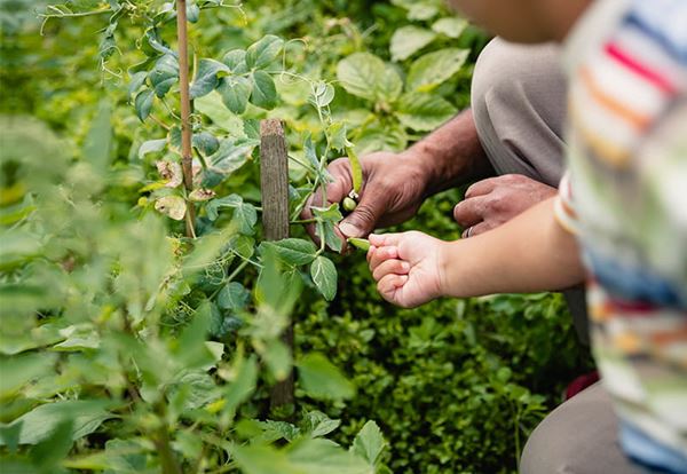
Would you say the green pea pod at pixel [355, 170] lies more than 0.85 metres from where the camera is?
yep

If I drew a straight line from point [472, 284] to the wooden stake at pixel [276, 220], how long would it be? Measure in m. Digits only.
0.33

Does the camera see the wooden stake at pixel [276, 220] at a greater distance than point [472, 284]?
yep

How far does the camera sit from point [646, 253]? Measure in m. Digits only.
1.22

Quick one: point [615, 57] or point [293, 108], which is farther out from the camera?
point [293, 108]

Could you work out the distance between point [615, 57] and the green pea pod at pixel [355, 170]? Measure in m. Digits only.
0.64

